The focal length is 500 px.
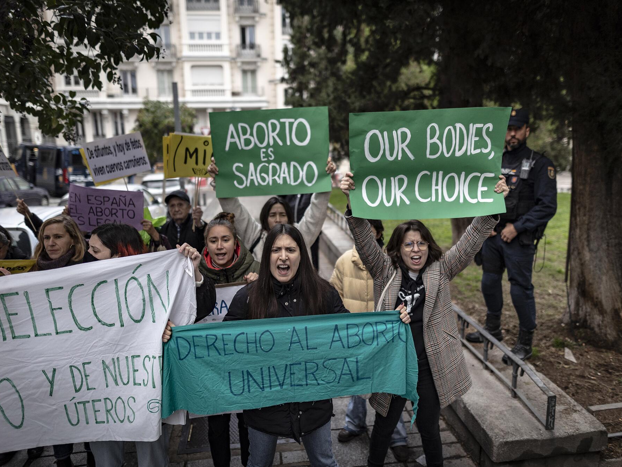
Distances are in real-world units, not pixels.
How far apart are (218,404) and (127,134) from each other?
371 cm

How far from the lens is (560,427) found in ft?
11.2

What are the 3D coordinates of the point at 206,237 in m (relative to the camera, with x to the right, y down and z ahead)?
(-0.76, 0.03, 3.59)

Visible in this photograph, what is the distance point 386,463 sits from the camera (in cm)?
364

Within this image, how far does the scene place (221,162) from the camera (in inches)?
157

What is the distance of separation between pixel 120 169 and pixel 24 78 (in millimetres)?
1837

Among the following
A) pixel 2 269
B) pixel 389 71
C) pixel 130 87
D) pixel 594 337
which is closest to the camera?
pixel 2 269

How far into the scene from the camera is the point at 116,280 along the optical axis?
3.00m

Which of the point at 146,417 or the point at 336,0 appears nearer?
the point at 146,417

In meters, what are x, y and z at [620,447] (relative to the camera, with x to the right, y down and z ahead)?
(2.19, 1.51, 3.55)

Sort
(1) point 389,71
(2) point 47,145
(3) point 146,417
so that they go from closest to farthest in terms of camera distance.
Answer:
(3) point 146,417 → (1) point 389,71 → (2) point 47,145

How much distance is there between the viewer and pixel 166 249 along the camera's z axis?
4709 mm

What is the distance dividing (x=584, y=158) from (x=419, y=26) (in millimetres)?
2142

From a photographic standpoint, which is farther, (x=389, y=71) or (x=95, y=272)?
(x=389, y=71)

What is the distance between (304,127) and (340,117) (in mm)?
8616

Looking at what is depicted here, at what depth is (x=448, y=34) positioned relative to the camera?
5.40 m

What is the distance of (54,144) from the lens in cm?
3485

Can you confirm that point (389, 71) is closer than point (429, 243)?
No

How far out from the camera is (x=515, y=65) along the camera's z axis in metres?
5.16

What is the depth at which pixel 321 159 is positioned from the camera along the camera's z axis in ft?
13.0

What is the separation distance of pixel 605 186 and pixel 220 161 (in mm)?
3518

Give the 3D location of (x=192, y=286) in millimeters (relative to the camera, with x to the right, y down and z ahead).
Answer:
(-746, 335, 3100)

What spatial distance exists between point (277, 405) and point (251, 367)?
273mm
